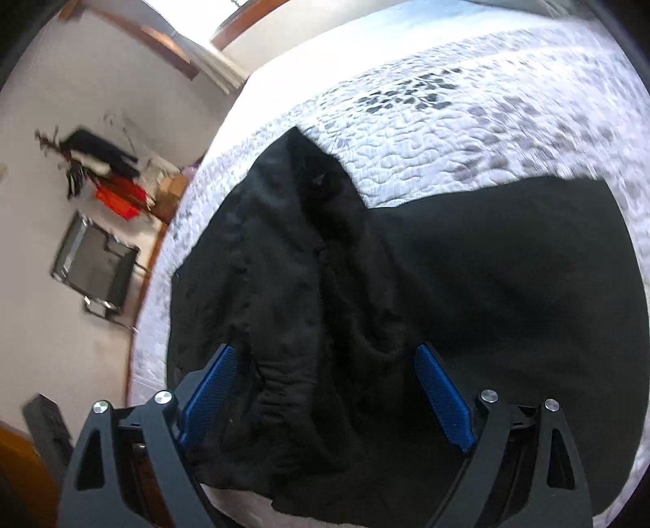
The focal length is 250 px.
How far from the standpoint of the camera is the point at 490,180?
166 millimetres

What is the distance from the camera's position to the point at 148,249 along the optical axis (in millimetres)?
1884

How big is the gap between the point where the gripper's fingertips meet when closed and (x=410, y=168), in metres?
0.190

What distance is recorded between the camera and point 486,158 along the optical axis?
17.3 centimetres

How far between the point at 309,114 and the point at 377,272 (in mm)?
449

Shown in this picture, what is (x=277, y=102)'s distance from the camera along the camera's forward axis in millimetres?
590

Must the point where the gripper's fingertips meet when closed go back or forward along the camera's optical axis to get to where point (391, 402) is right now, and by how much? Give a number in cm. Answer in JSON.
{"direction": "back", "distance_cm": 2.0}

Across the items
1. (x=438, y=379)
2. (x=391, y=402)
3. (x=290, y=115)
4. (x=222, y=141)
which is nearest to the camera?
(x=438, y=379)

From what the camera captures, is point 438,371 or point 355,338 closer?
point 438,371

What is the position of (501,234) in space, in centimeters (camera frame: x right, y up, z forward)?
(8.7, 2.1, 9.9)

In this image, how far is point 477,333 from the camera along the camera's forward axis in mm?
99

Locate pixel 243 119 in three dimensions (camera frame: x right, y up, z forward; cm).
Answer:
(-27.4, 53.4, 69.5)

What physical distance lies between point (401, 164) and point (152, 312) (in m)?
0.549

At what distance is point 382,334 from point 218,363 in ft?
0.249

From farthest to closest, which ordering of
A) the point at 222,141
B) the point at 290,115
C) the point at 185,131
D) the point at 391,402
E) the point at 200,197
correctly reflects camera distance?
the point at 185,131 > the point at 222,141 > the point at 200,197 > the point at 290,115 > the point at 391,402

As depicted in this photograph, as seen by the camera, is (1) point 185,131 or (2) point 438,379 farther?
(1) point 185,131

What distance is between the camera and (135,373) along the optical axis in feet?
1.357

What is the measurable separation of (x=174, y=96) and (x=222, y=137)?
161.5 cm

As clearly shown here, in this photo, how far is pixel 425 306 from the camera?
0.369ft

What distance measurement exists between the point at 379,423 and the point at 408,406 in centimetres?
1.8

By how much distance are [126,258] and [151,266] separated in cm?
51.5

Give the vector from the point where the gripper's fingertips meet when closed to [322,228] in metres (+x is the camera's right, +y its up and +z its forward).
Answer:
(-0.002, 0.063, 0.007)

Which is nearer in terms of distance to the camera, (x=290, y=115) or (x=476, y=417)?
(x=476, y=417)

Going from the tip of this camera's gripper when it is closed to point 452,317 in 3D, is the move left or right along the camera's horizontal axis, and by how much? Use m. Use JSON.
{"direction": "right", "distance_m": 0.060}

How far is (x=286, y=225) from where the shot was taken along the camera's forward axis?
5.08 inches

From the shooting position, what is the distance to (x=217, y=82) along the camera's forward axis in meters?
1.330

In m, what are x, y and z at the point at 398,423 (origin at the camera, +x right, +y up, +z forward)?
(0.037, -0.074, 0.106)
